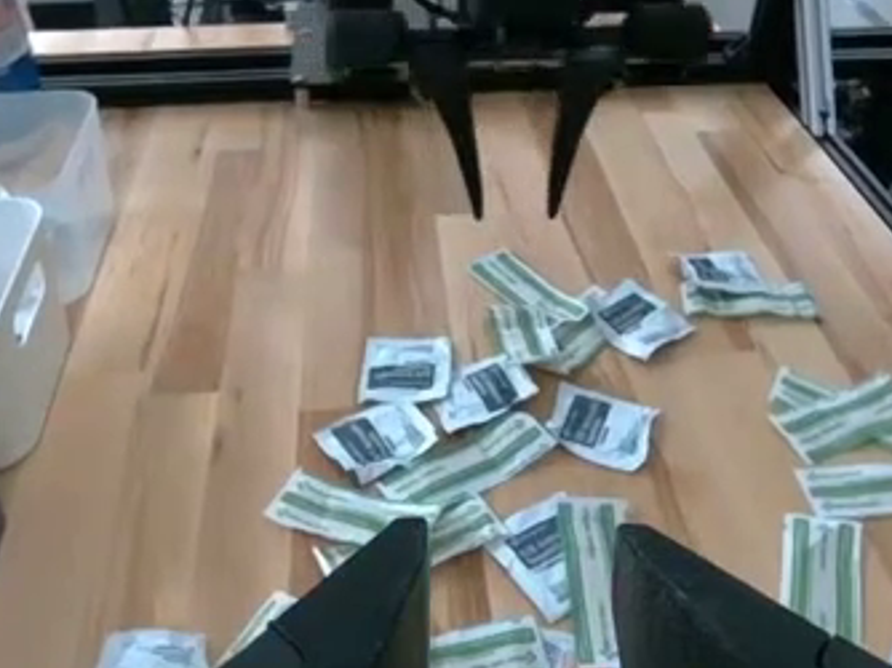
Sideways direction to move the gripper away from the green-and-white strip packet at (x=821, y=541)?
Left.

Would a 140 mm advance along the gripper axis leave the fingertips short of the level of the green-and-white strip packet? Write 1 for yes and 0 for no.
1

